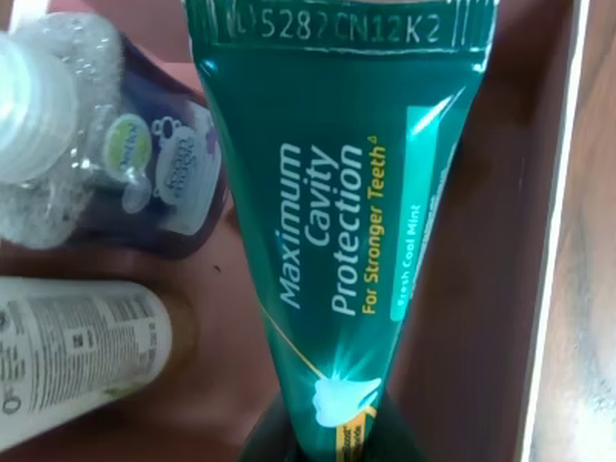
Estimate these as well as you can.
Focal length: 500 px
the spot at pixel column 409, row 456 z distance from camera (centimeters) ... 6.5
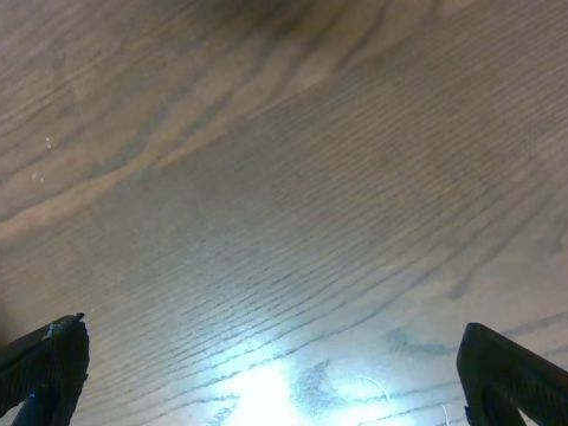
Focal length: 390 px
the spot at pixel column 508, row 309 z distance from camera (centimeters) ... 27.5
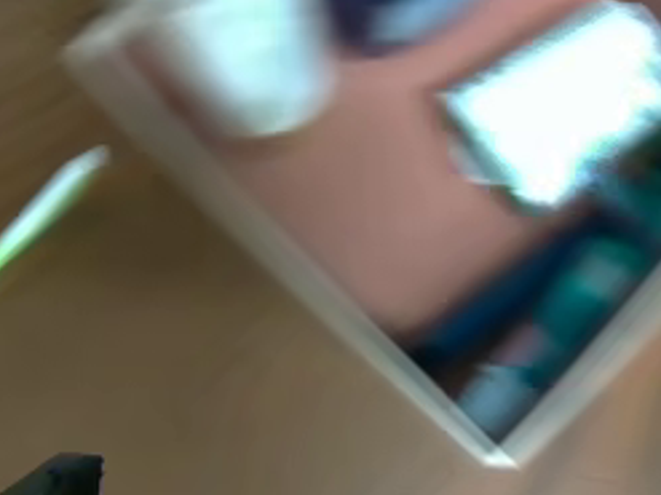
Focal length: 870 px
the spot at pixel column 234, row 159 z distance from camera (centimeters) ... 37.0
